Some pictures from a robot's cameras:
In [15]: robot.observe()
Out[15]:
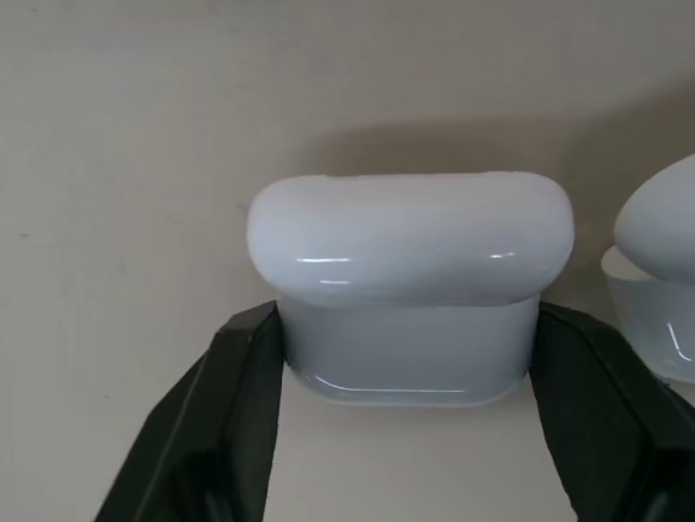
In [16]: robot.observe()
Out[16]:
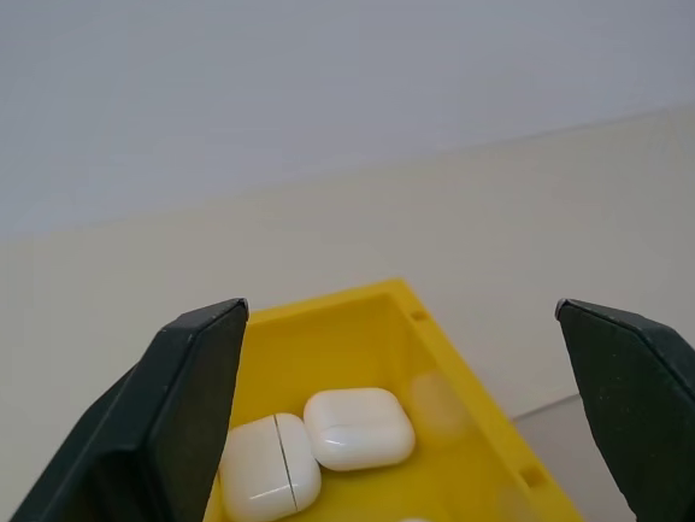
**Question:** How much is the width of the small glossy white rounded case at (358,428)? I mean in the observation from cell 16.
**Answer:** 46 mm.

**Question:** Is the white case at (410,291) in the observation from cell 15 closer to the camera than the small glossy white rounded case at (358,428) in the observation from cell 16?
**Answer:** Yep.

